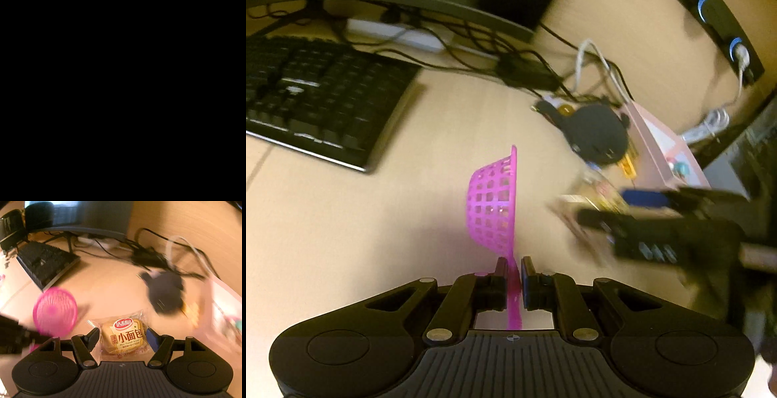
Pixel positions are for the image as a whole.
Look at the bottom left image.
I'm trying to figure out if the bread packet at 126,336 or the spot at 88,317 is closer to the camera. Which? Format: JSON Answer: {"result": "bread packet at 126,336"}
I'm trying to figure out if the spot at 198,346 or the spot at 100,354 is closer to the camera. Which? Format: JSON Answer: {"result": "spot at 198,346"}
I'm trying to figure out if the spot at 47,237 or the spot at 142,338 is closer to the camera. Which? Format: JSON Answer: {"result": "spot at 142,338"}
